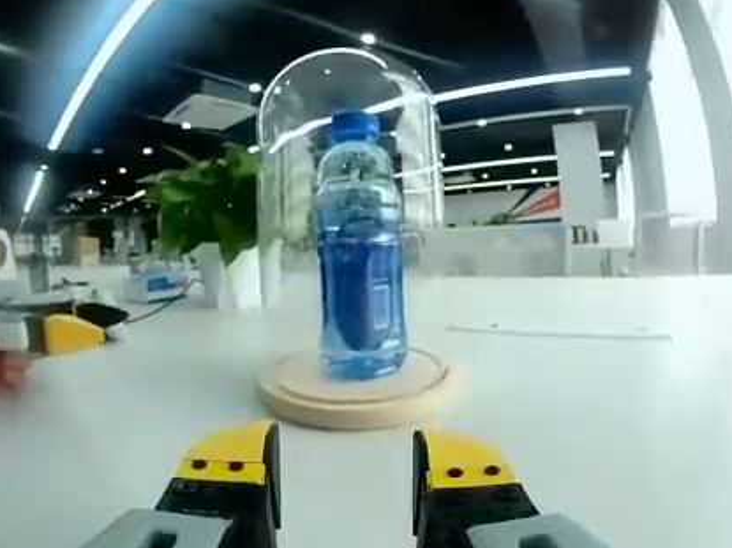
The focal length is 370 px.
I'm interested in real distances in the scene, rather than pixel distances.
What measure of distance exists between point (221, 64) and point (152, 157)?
212.7 centimetres

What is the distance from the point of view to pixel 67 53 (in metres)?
2.099

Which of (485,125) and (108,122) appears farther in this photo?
(485,125)

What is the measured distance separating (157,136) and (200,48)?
1.915 meters

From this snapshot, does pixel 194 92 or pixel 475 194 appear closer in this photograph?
pixel 194 92

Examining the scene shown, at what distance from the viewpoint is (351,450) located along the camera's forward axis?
20.1 centimetres

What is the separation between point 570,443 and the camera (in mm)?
178

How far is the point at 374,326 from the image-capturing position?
0.910ft

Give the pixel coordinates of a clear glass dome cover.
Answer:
(286, 168)

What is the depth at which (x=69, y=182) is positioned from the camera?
13.147 feet

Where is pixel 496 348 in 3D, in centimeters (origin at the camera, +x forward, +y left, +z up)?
(38.8, -14.3, -8.2)

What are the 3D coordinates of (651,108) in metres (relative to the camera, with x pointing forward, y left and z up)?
(3.025, -3.317, 1.806)

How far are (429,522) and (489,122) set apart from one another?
5.303 m

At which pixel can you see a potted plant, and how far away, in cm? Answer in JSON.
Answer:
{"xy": [212, 207], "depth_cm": 58.8}

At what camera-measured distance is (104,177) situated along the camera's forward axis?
420.8cm

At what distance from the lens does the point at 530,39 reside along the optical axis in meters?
2.787

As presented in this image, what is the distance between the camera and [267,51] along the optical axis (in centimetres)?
296.9

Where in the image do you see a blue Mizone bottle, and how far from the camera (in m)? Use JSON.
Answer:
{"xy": [362, 256], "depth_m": 0.269}

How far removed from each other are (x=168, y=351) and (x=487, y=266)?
0.973 m

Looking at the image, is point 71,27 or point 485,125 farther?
point 485,125

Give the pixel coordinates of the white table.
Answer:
[649,414]
